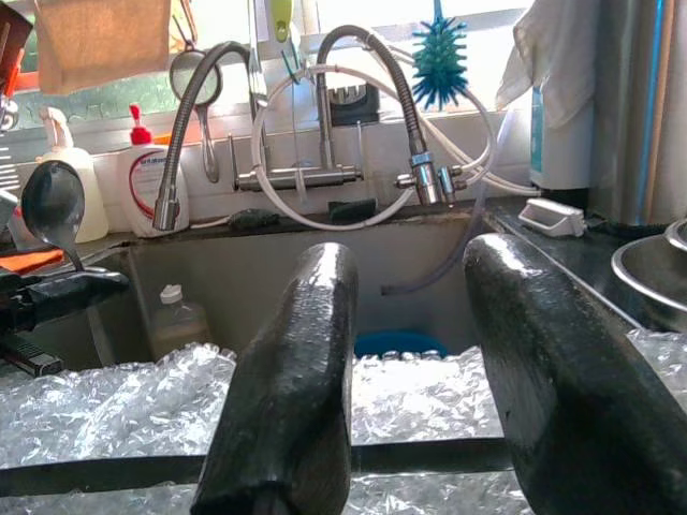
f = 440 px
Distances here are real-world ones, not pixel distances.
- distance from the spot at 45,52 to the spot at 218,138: 27 centimetres
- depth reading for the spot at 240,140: 63 centimetres
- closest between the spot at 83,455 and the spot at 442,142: The spot at 83,455
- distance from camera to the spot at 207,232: 63 centimetres
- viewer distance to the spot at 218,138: 66 centimetres
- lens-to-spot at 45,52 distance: 63 centimetres
